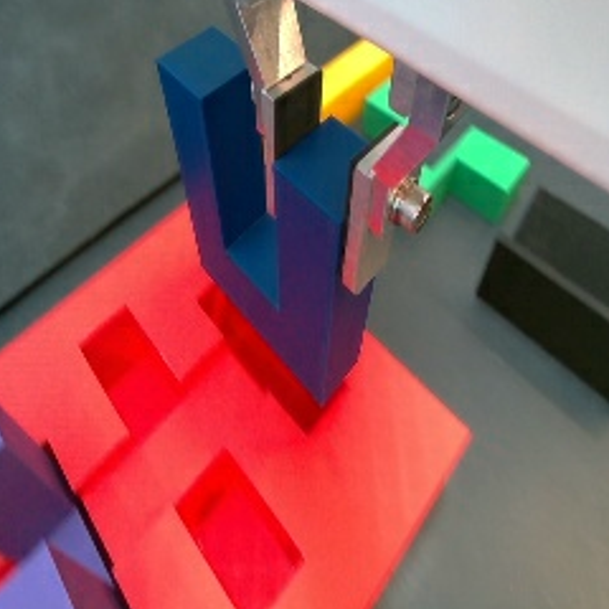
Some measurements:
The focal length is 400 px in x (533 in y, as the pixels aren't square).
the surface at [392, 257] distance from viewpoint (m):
0.350
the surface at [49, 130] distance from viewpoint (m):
0.338
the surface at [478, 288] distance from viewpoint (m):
0.324
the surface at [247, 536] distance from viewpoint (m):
0.232
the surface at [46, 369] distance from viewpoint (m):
0.237
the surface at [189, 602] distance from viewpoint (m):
0.179
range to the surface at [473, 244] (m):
0.356
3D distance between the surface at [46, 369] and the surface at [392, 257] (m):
0.266
